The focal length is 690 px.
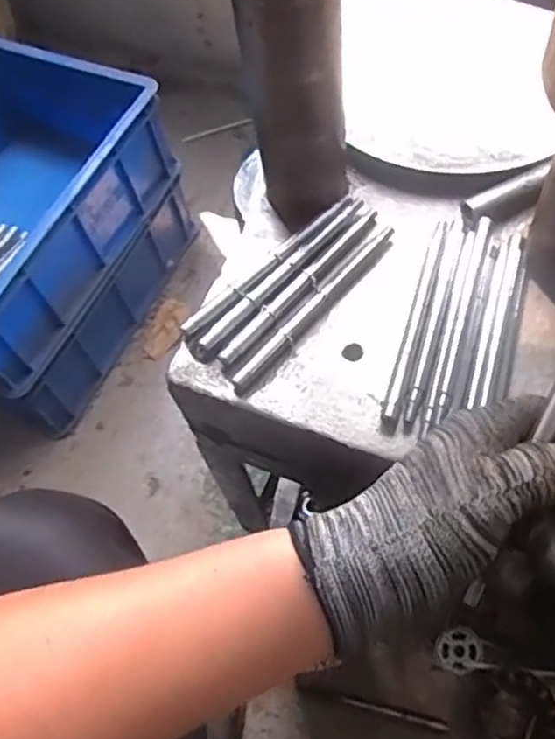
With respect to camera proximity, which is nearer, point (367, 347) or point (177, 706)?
point (177, 706)

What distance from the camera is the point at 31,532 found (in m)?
0.425

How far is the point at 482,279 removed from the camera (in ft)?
1.559

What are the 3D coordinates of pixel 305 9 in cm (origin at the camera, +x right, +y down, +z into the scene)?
(1.6, -20.8, 38.3)

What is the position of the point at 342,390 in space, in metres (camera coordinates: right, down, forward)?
(0.044, 0.013, 0.465)

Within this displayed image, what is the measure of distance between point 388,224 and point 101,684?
0.351 m

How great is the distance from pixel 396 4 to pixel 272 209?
23.1 cm

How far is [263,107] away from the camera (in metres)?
0.447

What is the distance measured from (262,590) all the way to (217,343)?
0.666ft

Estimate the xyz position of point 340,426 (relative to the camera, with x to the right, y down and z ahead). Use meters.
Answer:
(0.041, 0.036, 0.453)

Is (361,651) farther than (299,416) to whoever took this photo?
Yes

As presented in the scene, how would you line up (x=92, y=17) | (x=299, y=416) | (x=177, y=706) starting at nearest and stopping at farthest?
(x=177, y=706), (x=299, y=416), (x=92, y=17)

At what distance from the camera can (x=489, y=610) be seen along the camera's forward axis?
0.795m

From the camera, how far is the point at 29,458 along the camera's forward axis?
0.945 meters

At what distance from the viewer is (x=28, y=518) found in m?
0.426

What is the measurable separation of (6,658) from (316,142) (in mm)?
348

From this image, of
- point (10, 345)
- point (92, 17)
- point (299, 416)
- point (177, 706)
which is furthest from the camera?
point (92, 17)

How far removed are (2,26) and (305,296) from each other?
39.45 inches

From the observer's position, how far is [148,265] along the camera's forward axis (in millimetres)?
1005

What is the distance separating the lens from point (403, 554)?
300 millimetres

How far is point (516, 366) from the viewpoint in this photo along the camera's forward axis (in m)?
0.451

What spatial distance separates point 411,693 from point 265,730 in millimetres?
161

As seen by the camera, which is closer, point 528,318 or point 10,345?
point 528,318
